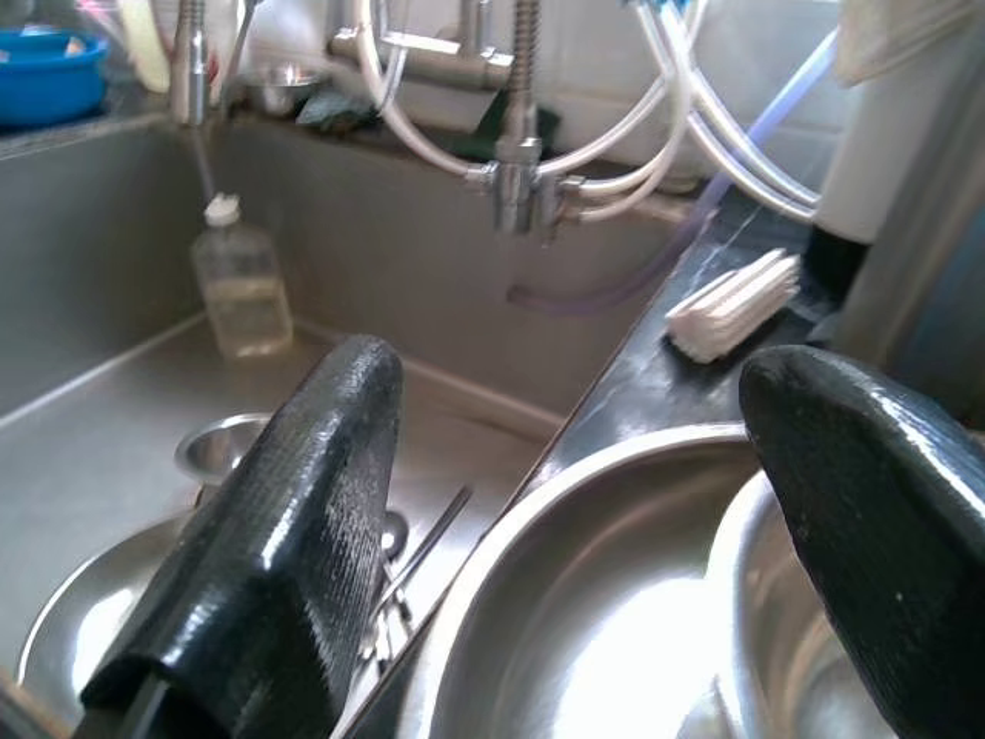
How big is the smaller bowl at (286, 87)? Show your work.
True size ≈ 7.5 cm
Edges: (249, 100), (324, 75)
Apparent size = √((324 - 249)² + (100 - 75)²) = 79 px
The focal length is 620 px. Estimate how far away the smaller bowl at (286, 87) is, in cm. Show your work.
Distance from the camera = focal length · true size / apparent size = 620 · 7.5 / 79 = 58.9 cm
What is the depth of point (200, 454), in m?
0.492
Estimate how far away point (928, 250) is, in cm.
21.1
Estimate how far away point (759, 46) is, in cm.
39.1
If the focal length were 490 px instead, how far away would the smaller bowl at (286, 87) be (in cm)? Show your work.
Distance from the camera = focal length · true size / apparent size = 490 · 7.5 / 79 = 46.5 cm
